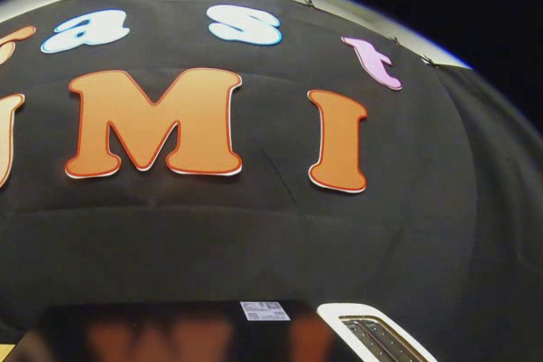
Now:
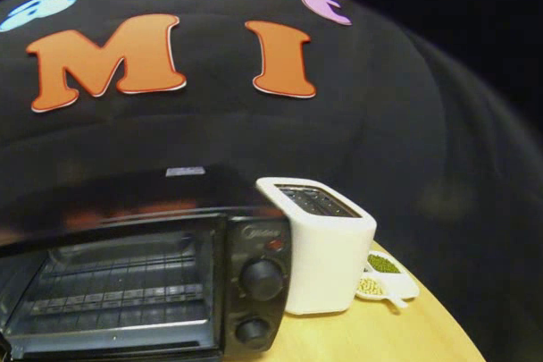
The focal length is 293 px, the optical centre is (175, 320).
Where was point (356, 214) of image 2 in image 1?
[422, 357]
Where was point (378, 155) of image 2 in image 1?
[412, 257]
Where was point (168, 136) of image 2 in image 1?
[213, 233]
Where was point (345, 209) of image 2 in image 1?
[408, 349]
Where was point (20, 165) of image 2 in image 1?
[42, 241]
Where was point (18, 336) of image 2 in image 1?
out of view
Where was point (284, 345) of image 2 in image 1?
out of view
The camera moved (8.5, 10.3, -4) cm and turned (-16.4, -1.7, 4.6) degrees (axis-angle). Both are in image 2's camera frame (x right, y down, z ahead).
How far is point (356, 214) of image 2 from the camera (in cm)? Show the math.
In image 1: (422, 357)
Lens distortion: too large to triangulate
Depth by eye ≈ 29.3 cm
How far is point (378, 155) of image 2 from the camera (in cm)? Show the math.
In image 1: (412, 257)
Lens distortion: too large to triangulate
Depth by eye ≈ 50.4 cm
